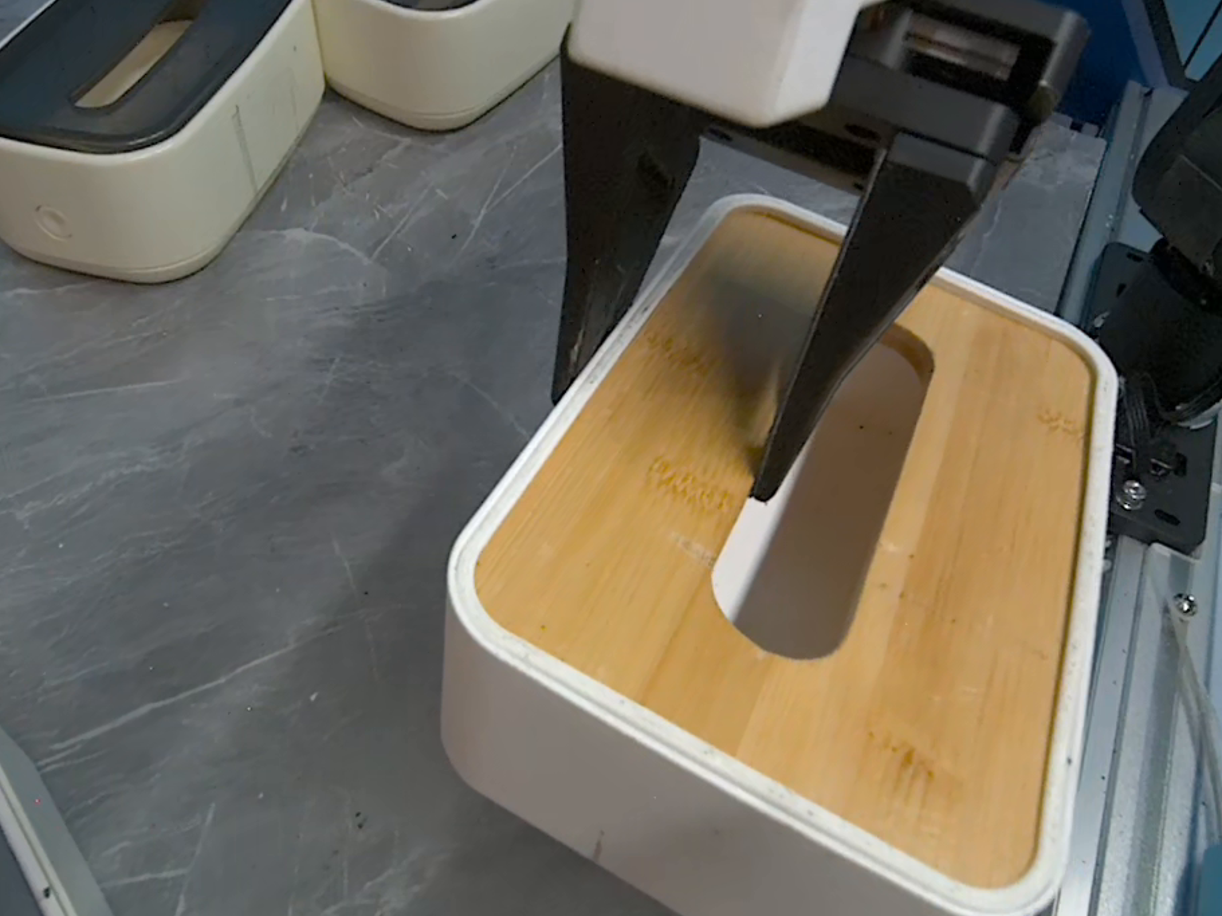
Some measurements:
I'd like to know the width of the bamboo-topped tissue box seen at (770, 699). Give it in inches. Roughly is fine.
That'd be about 5 in.
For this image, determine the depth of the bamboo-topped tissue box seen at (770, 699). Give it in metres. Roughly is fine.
I'd say 0.17 m.
